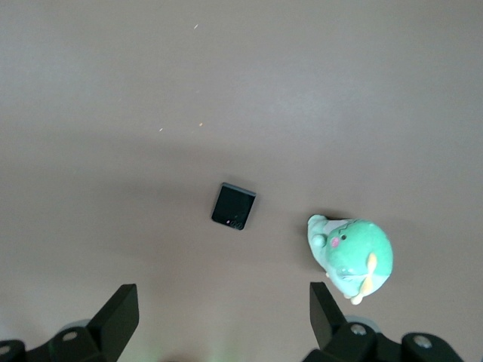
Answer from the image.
Do you know how wide the small black glossy phone at (235, 200) is, in centimeters? Leave out the unit.
Answer:
6.9
Along the viewing direction, how far away is the small black glossy phone at (235, 200), in centimeters? Leave out the unit.
Answer:
59.5
